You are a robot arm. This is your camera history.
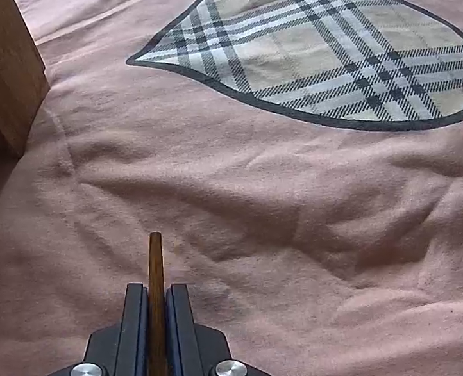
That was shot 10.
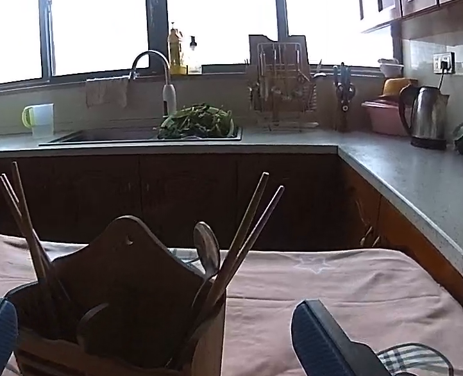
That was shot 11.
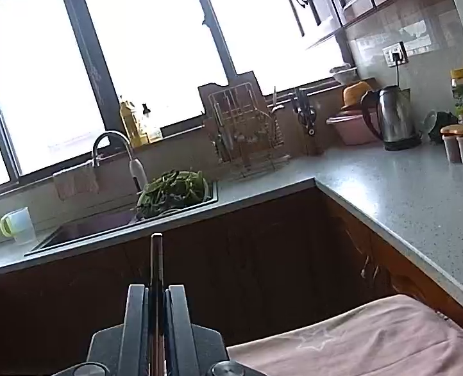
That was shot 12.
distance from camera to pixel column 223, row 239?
The depth of pixel column 223, row 239 is 136.5 cm.
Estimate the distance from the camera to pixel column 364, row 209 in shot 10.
The range from the camera to pixel column 364, row 209 in shot 10 is 13.7 cm.
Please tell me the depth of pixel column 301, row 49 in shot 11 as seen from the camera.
The image puts pixel column 301, row 49 in shot 11 at a depth of 168.9 cm.
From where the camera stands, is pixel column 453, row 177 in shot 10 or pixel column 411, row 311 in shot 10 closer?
Depth-wise, of pixel column 453, row 177 in shot 10 and pixel column 411, row 311 in shot 10, the nearer is pixel column 411, row 311 in shot 10.
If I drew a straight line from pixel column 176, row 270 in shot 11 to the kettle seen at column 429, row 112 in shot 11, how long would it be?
The estimated distance from the kettle seen at column 429, row 112 in shot 11 to pixel column 176, row 270 in shot 11 is 134.5 cm.
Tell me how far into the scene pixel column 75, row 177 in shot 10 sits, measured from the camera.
Pixel column 75, row 177 in shot 10 appears at a camera distance of 16.6 cm.
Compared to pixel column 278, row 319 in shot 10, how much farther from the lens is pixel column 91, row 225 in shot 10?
The distance from the camera to pixel column 91, row 225 in shot 10 minus the distance to pixel column 278, row 319 in shot 10 comes out to 2.9 cm.
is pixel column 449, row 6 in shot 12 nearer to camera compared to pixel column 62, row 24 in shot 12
yes
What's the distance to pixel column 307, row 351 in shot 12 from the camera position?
By my estimate, pixel column 307, row 351 in shot 12 is 54.3 cm from the camera.
